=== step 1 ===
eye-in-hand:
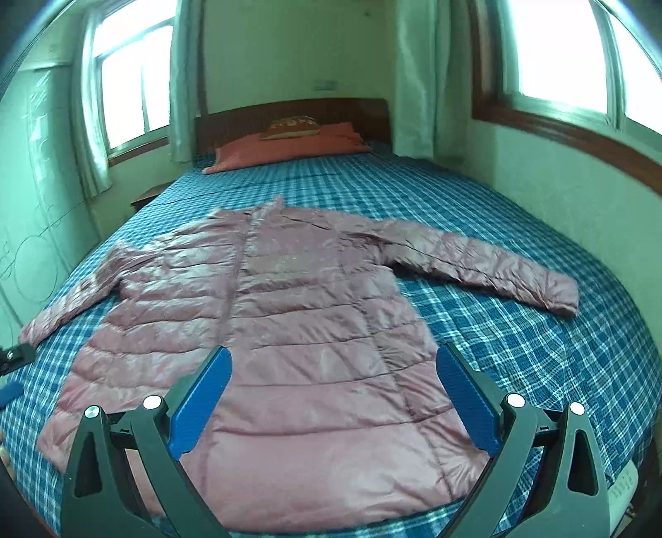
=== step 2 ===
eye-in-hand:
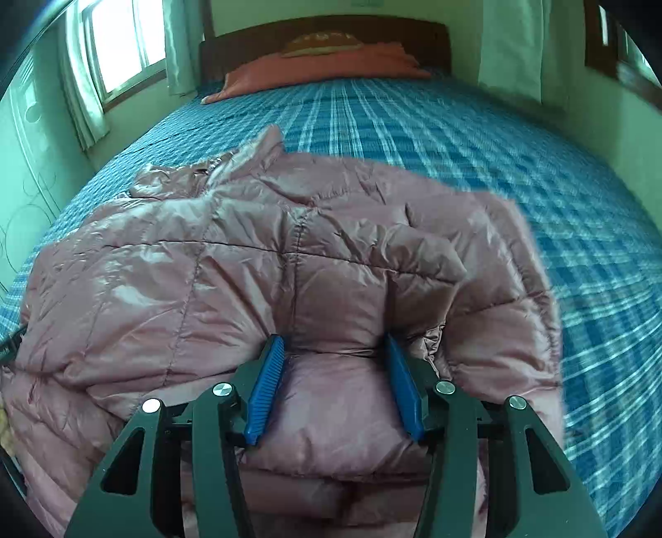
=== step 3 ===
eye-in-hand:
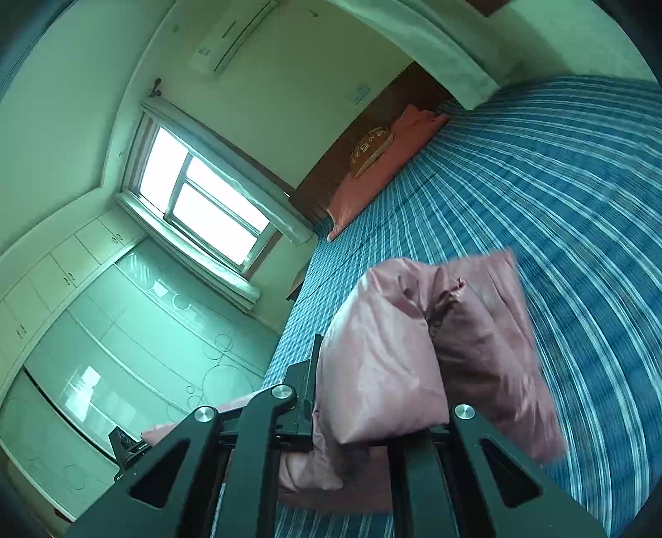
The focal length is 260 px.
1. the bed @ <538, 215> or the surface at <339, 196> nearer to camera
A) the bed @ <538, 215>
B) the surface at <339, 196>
A)
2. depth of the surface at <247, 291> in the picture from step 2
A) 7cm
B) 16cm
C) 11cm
C)
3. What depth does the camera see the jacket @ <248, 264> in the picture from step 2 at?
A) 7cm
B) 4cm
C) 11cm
C)
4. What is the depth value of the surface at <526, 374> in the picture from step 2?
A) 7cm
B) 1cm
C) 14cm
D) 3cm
A)
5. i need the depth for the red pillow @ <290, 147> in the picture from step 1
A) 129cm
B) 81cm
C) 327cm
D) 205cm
A)
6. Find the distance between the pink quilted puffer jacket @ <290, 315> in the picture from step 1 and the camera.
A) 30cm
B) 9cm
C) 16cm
A)
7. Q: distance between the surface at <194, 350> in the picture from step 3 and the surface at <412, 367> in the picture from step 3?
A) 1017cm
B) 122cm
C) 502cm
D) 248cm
D)
